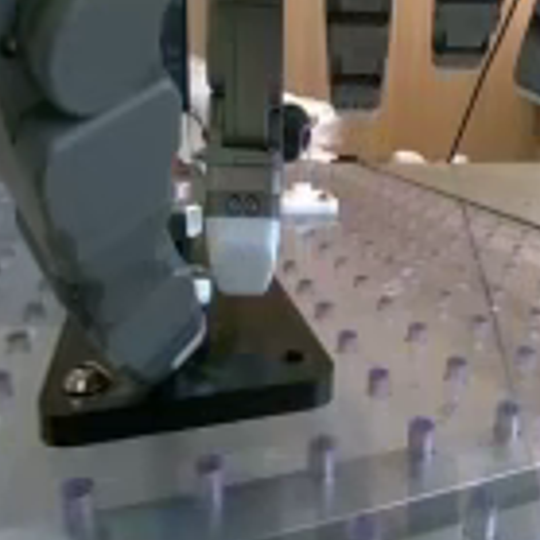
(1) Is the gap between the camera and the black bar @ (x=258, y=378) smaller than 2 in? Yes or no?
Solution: No.
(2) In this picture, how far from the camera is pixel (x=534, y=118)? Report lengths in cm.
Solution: Approximately 307.9 cm.
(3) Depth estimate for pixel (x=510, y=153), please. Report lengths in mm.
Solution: Approximately 3077 mm.
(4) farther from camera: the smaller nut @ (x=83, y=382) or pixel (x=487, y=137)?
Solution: Pixel (x=487, y=137).
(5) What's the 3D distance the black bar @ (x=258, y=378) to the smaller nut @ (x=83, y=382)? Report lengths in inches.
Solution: Approximately 1.5 in.
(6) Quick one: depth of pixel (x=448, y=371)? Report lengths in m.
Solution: Approximately 0.146 m.
